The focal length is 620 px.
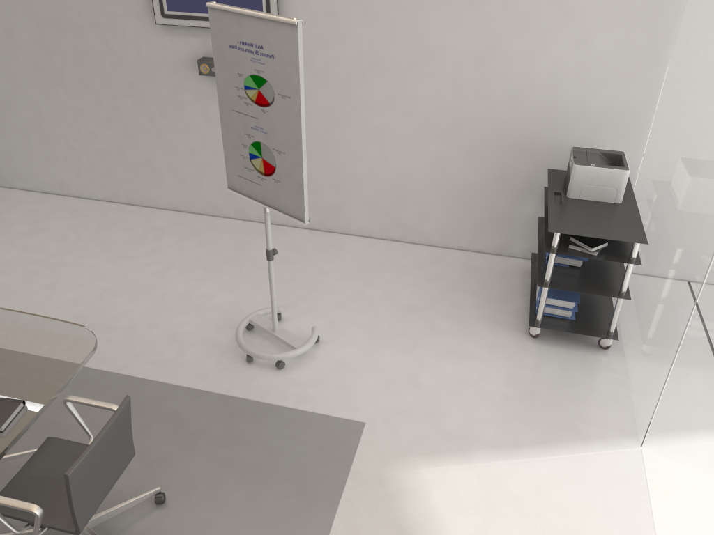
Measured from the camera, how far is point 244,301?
14.9 feet

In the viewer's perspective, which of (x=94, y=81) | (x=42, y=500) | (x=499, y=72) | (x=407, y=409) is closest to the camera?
(x=42, y=500)

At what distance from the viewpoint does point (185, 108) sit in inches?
203

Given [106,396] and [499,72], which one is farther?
[499,72]

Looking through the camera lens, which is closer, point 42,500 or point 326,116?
point 42,500

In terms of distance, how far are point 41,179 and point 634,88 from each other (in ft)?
17.2

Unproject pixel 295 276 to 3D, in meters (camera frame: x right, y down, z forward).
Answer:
(-0.48, 0.07, 4.83)

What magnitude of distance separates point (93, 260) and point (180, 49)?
6.01 feet

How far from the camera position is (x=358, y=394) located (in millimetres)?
3742

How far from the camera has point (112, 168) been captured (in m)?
5.67

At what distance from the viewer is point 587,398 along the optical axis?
3741 millimetres

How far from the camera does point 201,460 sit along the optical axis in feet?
10.8

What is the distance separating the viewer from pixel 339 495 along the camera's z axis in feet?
10.3

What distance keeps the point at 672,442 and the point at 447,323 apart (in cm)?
172

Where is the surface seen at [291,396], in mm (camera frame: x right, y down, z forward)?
(-396, 778, 3719)

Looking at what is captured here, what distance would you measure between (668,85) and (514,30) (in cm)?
105

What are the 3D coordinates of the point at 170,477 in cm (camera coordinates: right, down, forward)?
(-97, 109, 321)

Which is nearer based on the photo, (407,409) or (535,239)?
(407,409)

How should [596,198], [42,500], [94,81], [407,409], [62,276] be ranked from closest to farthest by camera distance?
[42,500] < [407,409] < [596,198] < [62,276] < [94,81]

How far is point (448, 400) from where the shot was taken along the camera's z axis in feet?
12.2

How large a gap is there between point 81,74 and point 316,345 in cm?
318

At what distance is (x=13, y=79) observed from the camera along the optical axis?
5.43 m

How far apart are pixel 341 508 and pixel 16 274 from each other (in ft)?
10.9
